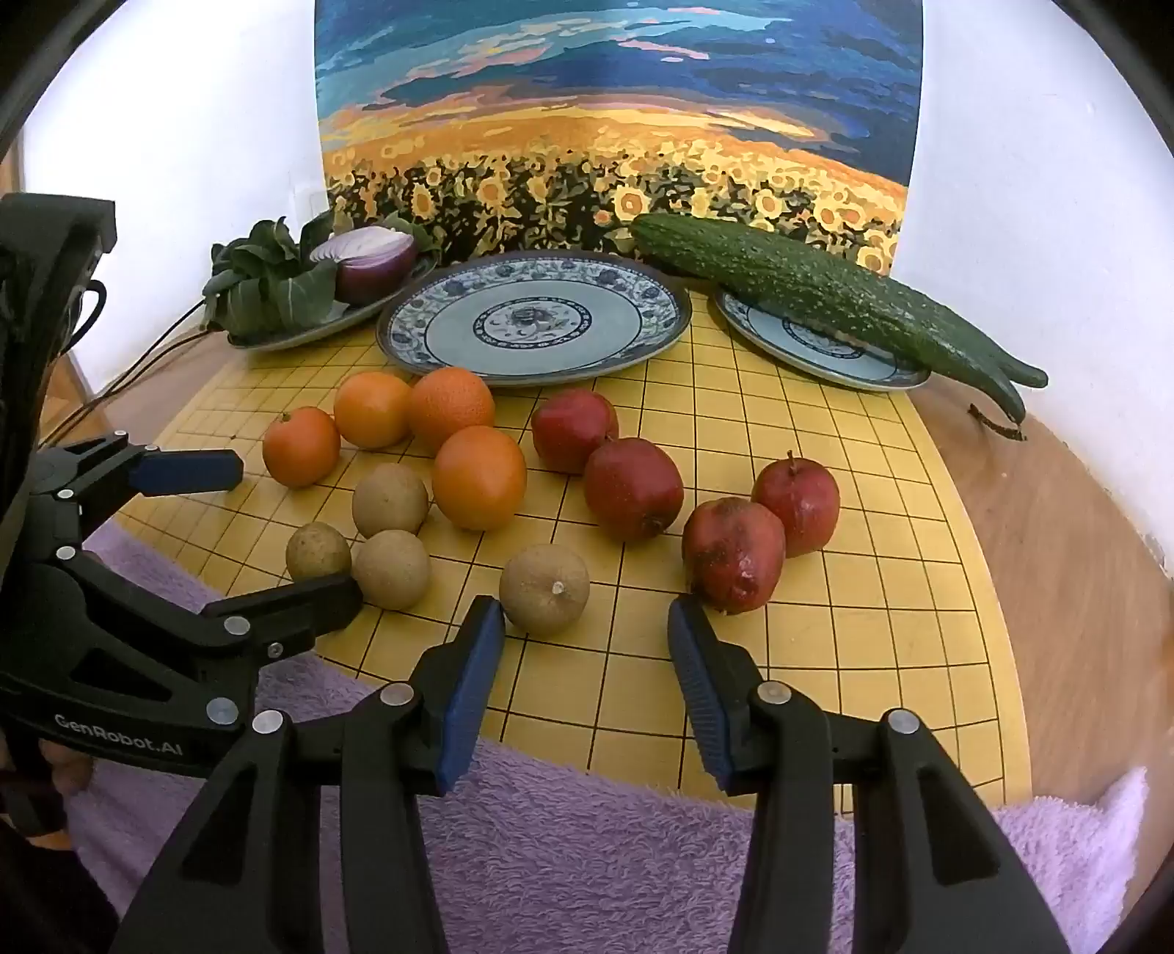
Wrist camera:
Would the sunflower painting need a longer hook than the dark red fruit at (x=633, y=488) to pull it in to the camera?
yes
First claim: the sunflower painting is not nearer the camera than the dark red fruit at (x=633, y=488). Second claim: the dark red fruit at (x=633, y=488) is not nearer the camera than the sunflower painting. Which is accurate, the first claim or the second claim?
the first claim
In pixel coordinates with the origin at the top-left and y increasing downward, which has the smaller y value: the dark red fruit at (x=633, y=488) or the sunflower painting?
the sunflower painting
